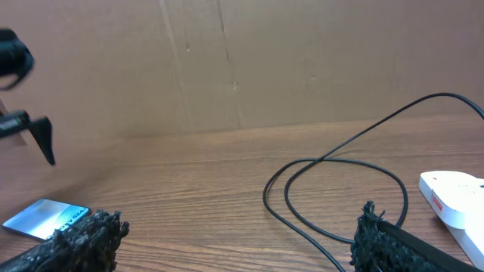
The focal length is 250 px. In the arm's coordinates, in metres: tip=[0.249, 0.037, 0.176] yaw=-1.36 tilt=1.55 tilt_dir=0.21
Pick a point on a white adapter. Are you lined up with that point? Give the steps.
White adapter: at (451, 189)
Spot straight below the gripper: below the image
Offset right in the image ≈ 0.218 m
Offset up in the image ≈ 0.154 m
Image right, in the arm's axes = (cos(yaw), sin(yaw)) = (cos(-1.36), sin(-1.36)) = (0.209, -0.978)
Image up, in the arm's axes = (-sin(yaw), cos(yaw)) = (0.978, 0.209)
Move = offset right × image right + offset up × image up = 0.218 × (0.209, -0.978) + 0.154 × (0.978, 0.209) = (0.196, -0.181) m
New position = tip + move = (0.249, 0.037) + (0.196, -0.181) = (0.445, -0.144) m
Length of the move = √(0.196² + (-0.181)²) = 0.267 m
Lined up (within 0.02 m)? 0.267 ≥ 0.02, so no
